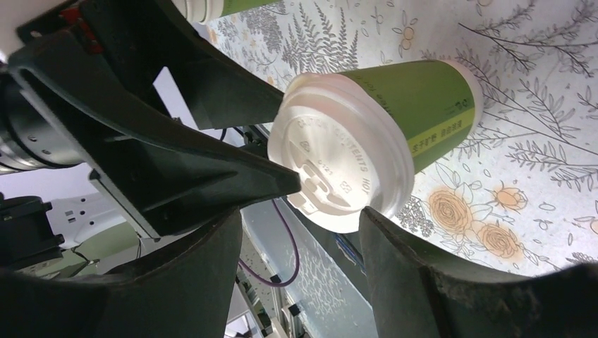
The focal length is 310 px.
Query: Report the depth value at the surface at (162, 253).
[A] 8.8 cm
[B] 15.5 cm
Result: A
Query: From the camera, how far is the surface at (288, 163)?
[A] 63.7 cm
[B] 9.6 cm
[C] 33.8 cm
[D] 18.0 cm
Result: D
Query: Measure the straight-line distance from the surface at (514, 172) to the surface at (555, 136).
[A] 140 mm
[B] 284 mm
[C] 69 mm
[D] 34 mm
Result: D
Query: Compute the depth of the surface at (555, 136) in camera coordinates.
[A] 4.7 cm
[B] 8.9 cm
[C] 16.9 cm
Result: C
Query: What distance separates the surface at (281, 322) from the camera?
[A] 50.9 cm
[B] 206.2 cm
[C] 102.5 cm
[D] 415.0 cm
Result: C
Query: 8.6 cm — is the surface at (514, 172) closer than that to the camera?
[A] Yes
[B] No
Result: B
